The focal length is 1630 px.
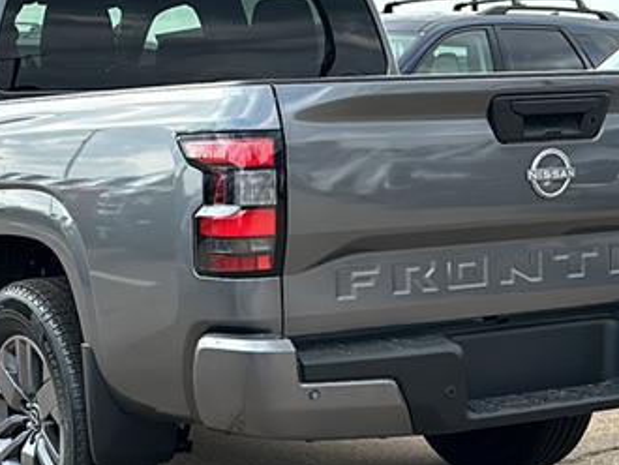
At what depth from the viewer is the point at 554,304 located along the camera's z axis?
4610 millimetres

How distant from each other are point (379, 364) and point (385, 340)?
0.15 metres

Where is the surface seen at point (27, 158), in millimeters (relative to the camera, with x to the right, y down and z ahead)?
(-850, -224, 4868)

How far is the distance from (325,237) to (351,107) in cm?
34

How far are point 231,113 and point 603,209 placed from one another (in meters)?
1.17

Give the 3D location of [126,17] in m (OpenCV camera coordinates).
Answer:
(-0.64, -0.76, 5.71)

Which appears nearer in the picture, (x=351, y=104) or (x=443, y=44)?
(x=351, y=104)

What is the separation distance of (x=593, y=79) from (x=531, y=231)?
477mm

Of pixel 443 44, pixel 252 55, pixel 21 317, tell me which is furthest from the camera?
pixel 443 44

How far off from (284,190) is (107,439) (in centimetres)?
97

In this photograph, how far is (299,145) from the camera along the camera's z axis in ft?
13.6

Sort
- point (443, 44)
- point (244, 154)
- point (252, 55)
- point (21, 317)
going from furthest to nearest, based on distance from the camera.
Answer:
point (443, 44) → point (252, 55) → point (21, 317) → point (244, 154)

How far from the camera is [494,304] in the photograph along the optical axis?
4.48 metres

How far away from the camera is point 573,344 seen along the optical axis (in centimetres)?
463

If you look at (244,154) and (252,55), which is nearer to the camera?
(244,154)

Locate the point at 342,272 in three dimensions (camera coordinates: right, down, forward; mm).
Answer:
(85, 105, 4234)

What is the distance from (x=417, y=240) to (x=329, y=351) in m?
0.39

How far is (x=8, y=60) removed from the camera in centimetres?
547

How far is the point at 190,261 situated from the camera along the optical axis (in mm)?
4212

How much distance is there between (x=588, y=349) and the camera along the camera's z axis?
467 centimetres

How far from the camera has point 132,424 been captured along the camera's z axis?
459cm

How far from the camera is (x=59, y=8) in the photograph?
18.3 feet

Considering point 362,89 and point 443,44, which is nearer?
point 362,89
